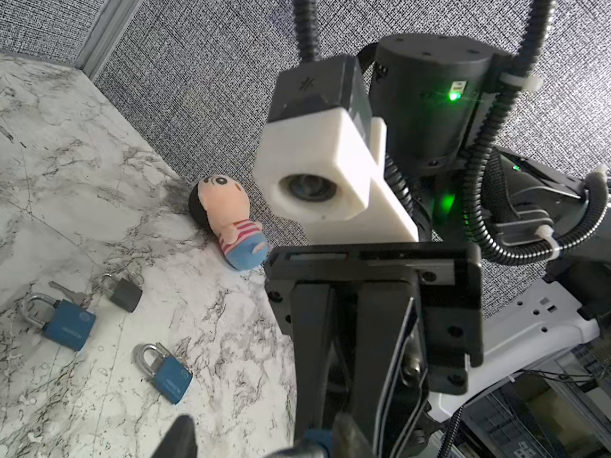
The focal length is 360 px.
- If this image were displayed normally, would the black padlock @ (124,294) show up on the right or left half?
- Left
- Viewing the camera frame through a mirror by mistake, on which side of the gripper would the black padlock @ (124,294) seem to be, left or right?
- Right
